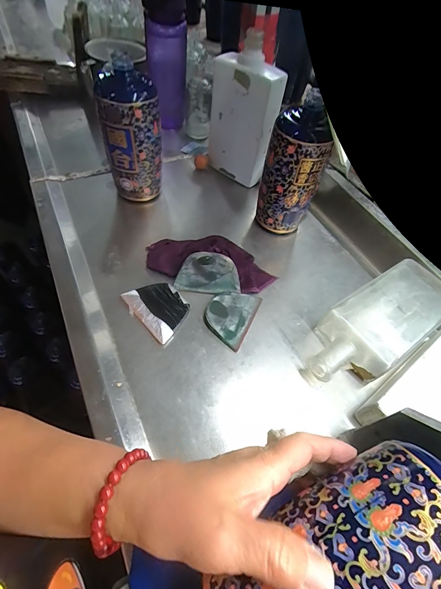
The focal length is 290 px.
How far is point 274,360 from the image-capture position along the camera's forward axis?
13.68 inches

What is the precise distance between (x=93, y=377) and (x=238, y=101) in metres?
0.44

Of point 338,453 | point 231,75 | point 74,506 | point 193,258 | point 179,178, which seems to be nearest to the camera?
point 74,506

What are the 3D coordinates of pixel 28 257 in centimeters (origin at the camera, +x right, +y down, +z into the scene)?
(-64.3, -12.3, 98.1)

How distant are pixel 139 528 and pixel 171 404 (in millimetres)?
154

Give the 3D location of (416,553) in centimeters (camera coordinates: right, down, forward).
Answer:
(9.9, 13.0, 14.7)

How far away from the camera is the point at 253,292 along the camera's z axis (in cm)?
40.0

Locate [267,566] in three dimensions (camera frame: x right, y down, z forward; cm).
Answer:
(2.2, 12.6, 13.6)

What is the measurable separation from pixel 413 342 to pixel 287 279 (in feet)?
0.56

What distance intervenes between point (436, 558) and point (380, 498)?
3.0 centimetres

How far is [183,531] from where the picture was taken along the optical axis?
144 mm

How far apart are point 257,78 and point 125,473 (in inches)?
19.56

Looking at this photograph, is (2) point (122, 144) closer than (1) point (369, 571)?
No

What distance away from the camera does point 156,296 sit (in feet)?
1.23

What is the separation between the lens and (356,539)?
15.5cm

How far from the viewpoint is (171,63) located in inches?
21.68

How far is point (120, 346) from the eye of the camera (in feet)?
1.11

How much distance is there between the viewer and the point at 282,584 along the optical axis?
5.37 inches

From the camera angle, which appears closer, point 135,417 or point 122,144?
point 135,417

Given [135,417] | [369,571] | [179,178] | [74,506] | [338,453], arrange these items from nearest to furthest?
[369,571], [74,506], [338,453], [135,417], [179,178]

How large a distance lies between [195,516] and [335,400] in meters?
0.24

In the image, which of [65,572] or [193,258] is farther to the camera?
[193,258]

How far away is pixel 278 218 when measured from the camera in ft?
1.46
